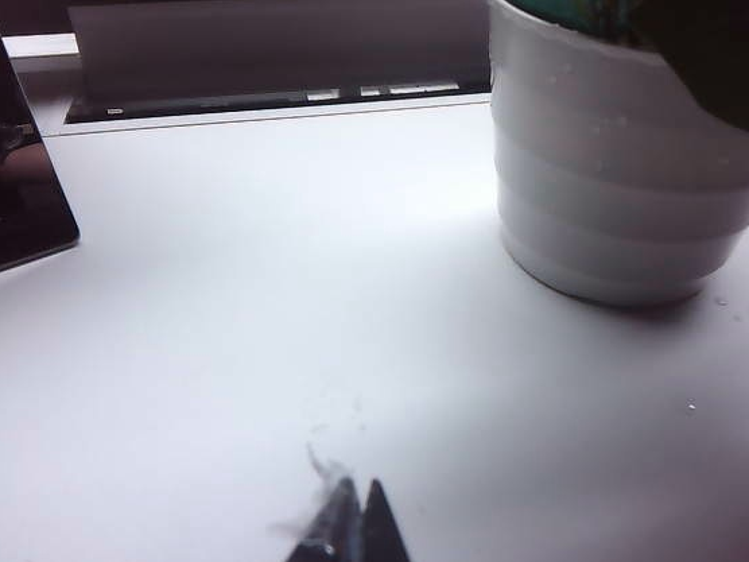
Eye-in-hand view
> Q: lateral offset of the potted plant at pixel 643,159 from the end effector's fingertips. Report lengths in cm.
right by 9.5 cm
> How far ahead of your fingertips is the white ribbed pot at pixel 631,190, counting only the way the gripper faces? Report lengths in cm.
about 16.8 cm
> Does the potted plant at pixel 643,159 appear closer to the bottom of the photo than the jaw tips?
no
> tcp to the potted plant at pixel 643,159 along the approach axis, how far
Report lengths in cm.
about 16.2 cm
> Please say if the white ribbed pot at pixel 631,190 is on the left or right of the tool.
right
